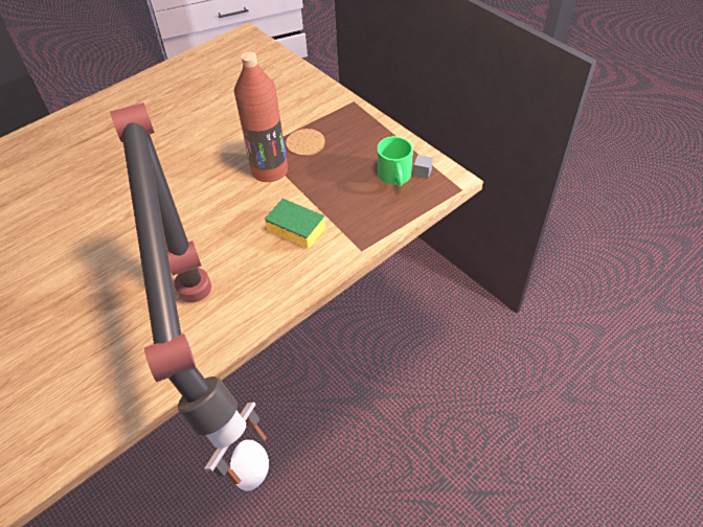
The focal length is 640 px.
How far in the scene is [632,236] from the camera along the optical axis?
2.539m

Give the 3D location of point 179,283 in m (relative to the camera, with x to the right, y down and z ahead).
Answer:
(-0.345, 0.041, 1.295)

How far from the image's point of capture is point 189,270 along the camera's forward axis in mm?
1251

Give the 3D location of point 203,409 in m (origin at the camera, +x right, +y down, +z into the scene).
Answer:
(-0.212, 0.210, 0.928)

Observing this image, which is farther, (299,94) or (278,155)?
(299,94)

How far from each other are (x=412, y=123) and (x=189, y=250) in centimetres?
117.8

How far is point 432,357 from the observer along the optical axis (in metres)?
2.234

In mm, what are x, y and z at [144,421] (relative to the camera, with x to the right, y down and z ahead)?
(-367, 282, 1151)

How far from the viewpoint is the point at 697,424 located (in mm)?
2047

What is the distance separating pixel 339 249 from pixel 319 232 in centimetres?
6.1

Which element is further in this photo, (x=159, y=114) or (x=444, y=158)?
(x=159, y=114)

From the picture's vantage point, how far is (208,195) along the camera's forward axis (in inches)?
58.91

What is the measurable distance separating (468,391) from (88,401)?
4.311 ft

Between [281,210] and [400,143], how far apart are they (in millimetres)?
326

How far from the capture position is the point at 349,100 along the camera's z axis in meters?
1.695

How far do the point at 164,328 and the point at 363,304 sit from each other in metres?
1.487

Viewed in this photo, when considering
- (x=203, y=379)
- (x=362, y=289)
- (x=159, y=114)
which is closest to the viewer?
(x=203, y=379)

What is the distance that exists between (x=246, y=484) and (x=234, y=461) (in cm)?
4.0

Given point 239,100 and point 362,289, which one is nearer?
point 239,100

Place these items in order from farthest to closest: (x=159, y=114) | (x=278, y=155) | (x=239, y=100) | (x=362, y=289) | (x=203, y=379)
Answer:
(x=362, y=289), (x=159, y=114), (x=278, y=155), (x=239, y=100), (x=203, y=379)

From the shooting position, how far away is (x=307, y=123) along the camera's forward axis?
1643mm

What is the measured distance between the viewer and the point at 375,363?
7.308ft

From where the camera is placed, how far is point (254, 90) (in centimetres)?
132.4
